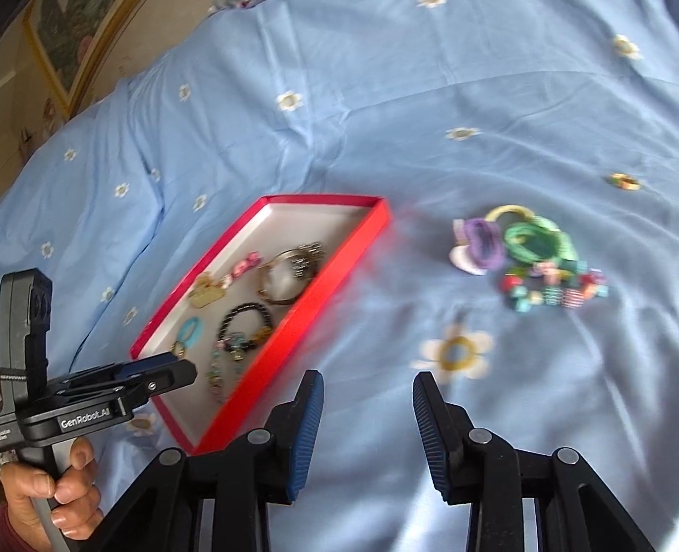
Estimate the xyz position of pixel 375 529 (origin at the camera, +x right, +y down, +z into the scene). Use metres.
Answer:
(0.015, 0.121, 0.108)

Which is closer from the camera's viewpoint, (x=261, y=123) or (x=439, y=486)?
(x=439, y=486)

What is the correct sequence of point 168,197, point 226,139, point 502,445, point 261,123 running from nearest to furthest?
point 502,445 → point 261,123 → point 226,139 → point 168,197

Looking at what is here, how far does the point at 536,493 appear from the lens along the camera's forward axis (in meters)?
0.05

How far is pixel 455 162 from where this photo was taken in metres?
0.30

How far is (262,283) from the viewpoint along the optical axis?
0.32m

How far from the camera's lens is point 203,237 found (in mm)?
536

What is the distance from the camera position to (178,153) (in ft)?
2.26

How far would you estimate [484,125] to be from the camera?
0.34m

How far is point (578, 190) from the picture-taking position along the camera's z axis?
0.657ft

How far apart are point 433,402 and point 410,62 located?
513mm

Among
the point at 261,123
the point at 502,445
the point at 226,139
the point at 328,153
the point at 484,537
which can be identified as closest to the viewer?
the point at 484,537

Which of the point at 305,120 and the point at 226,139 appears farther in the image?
the point at 226,139

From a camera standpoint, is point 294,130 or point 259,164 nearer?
point 294,130

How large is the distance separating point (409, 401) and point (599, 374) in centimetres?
11.3

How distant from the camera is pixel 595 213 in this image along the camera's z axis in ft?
0.55

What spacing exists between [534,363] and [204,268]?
378mm

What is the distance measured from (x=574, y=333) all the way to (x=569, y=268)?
4.9cm

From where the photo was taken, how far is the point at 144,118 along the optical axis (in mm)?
685

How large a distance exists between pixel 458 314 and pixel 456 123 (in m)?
0.31

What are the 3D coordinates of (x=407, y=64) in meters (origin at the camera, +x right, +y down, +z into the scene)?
(0.102, -0.354, 0.409)

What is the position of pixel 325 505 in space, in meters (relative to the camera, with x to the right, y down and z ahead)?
(-0.010, 0.120, 0.128)

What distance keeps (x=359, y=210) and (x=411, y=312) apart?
15.4 centimetres
